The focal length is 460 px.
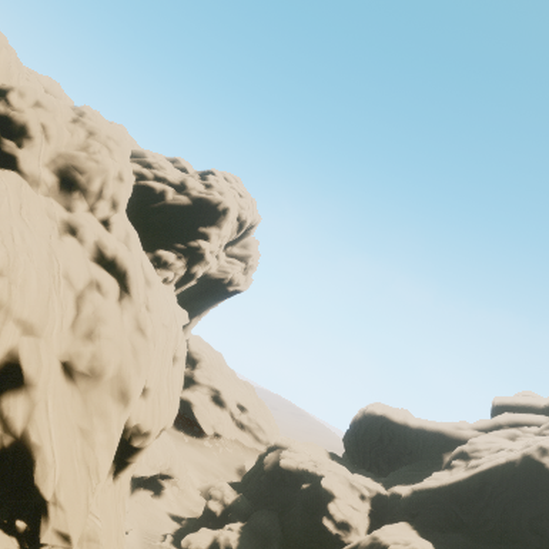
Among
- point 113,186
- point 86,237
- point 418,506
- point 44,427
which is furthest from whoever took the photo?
point 418,506

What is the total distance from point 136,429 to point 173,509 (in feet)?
187

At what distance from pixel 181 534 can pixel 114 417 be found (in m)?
49.3

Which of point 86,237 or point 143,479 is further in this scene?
point 143,479

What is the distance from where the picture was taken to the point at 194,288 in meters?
59.0

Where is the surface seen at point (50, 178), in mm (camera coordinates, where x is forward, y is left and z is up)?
(31205, 16056, 6906)

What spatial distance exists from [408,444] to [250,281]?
41082 millimetres

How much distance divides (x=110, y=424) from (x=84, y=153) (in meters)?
20.8

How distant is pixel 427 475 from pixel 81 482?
2369 inches

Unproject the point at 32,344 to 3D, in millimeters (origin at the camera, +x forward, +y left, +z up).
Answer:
(23106, 12589, -3509)

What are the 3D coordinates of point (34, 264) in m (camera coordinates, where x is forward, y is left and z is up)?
(24.94, 13.58, 0.65)

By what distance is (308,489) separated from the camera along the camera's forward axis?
206ft

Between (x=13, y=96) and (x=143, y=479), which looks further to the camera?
(x=143, y=479)

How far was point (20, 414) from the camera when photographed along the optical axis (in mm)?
21489

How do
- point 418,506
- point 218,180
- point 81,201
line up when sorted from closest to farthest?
point 81,201
point 218,180
point 418,506

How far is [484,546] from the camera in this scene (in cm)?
5502

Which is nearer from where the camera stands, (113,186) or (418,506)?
(113,186)

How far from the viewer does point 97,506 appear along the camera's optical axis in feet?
76.8

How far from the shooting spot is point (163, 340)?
3178 centimetres

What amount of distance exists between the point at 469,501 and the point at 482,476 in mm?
3334

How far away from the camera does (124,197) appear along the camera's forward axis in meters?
35.5

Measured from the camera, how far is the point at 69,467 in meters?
21.9

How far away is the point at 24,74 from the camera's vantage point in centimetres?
4006
